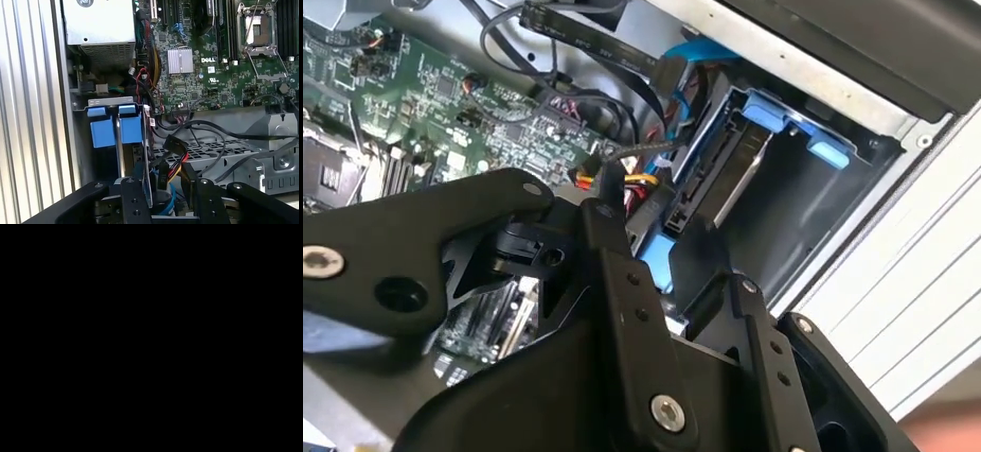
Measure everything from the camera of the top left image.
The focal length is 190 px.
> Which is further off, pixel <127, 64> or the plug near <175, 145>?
Pixel <127, 64> sits farther back.
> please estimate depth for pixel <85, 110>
Close to 7.2in.
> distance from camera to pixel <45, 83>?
12.7in from the camera.
